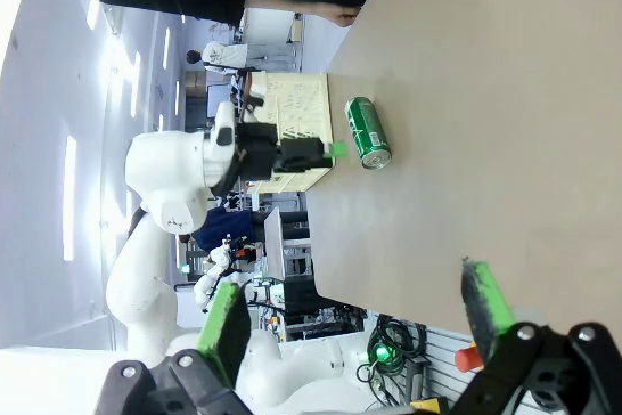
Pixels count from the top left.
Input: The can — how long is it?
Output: 13.0 cm.
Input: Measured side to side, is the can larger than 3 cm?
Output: Yes.
